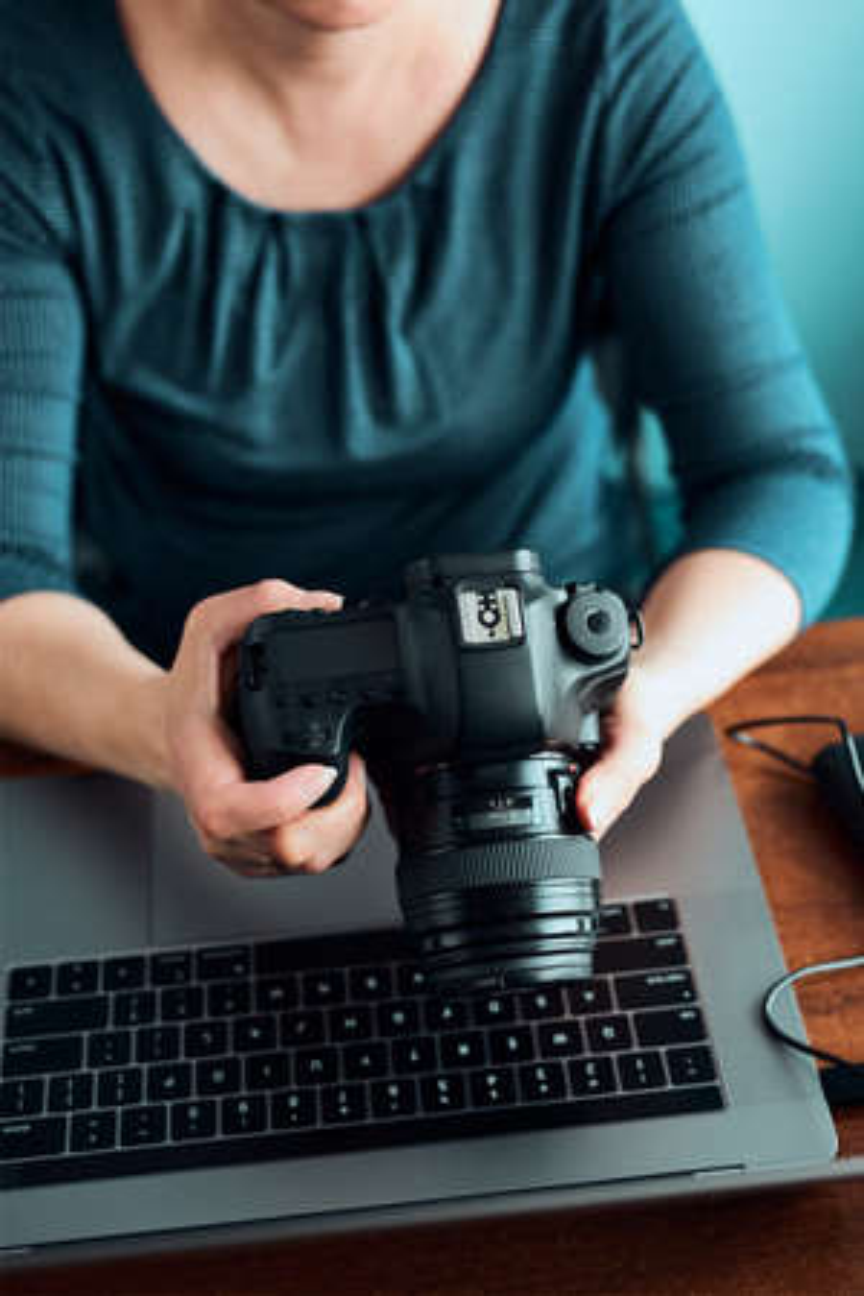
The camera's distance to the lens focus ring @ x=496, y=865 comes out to 70 cm.
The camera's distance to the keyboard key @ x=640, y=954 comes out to 78 cm.
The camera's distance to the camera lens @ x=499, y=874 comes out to 70 cm.
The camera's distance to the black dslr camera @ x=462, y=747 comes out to 70 cm.
